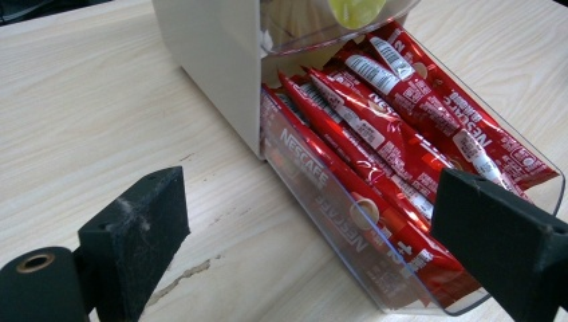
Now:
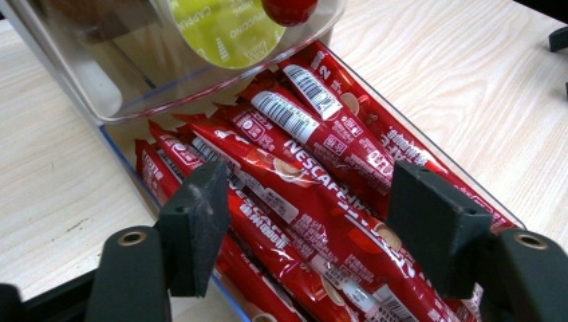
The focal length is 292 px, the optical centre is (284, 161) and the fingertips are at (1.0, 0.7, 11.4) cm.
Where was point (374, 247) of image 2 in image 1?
[442, 166]
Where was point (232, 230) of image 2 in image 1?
[336, 146]
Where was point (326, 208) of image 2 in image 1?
[406, 138]
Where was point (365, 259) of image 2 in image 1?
[434, 175]
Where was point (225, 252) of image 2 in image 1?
[332, 160]
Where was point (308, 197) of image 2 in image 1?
[393, 129]
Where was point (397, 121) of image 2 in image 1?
[458, 86]
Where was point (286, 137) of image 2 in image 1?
[370, 91]
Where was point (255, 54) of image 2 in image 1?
[363, 20]
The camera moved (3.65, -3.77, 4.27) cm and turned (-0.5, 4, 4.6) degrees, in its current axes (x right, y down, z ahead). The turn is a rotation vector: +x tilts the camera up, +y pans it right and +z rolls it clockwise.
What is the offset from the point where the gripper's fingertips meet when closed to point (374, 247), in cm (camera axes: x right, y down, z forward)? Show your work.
In image 1: (442, 166)
Lens distortion: small
Without the rotation = (442, 166) rotated by (0.5, -4, -4.6) degrees = (416, 152)
Parallax in y = 152 - 247 = -95 px
Pixels from centre = 152 - 161 = -9 px
Depth = (focal length * move down - pixels from centre * move ahead) / parallax = (292 * (-3.77) - (-9) * 4.27) / (-95) = (-1100.84 - (-38.43)) / (-95) = -1062.41 / (-95) = 11.2 cm
Right of the camera = (x - centre x) * depth / focal length = (374 - 284) * 11.2 / 292 = 3.5 cm
Down from the camera = (y - centre y) * depth / focal length = (247 - 161) * 11.2 / 292 = 3.3 cm
From the fingertips = (right, down, depth) - fingertips = (3.5, 3.3, 11.2) - (1.0, 0.7, 11.4) = (2.5, 2.6, -0.2) cm
Between the fingers? no
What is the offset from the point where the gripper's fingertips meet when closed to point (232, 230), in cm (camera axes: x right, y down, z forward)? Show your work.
In image 1: (336, 146)
Lens distortion: small
Without the rotation = (336, 146) rotated by (0.5, -4, -4.6) degrees = (314, 140)
Parallax in y = 140 - 230 = -90 px
Pixels from centre = 140 - 161 = -21 px
Depth = (focal length * move down - pixels from centre * move ahead) / parallax = (292 * (-3.77) - (-21) * 4.27) / (-90) = (-1100.84 - (-89.67)) / (-90) = -1011.17 / (-90) = 11.2 cm
Right of the camera = (x - centre x) * depth / focal length = (232 - 284) * 11.2 / 292 = -2.0 cm
Down from the camera = (y - centre y) * depth / focal length = (230 - 161) * 11.2 / 292 = 2.6 cm
From the fingertips = (right, down, depth) - fingertips = (-2.0, 2.6, 11.2) - (1.0, 0.7, 11.4) = (-3.0, 1.9, -0.2) cm
Between the fingers? maybe
